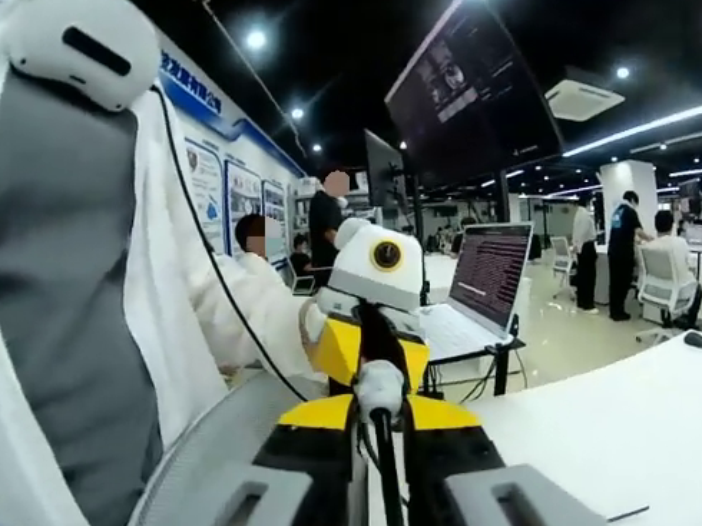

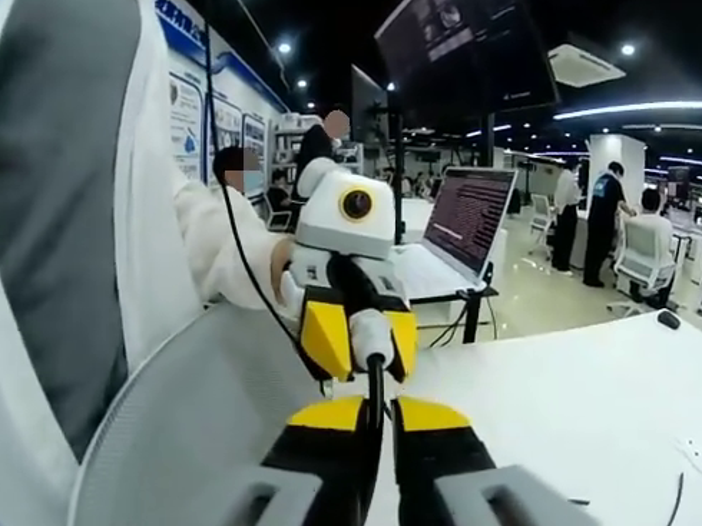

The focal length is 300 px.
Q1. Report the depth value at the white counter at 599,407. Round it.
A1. roughly 0.4 metres

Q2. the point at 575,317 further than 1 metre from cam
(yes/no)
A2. yes

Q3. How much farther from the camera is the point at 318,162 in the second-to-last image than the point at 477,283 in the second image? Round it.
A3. 4.8 metres

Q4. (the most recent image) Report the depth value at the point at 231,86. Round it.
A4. roughly 2.9 metres

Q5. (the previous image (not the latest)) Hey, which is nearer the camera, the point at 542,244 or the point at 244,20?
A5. the point at 244,20

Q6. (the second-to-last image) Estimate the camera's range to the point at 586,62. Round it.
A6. roughly 1.9 metres

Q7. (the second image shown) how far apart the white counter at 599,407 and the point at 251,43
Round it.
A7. roughly 4.4 metres

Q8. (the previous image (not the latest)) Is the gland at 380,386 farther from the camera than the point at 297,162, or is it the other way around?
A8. the point at 297,162

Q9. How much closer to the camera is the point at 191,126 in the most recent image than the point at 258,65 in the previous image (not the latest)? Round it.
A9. 0.4 metres

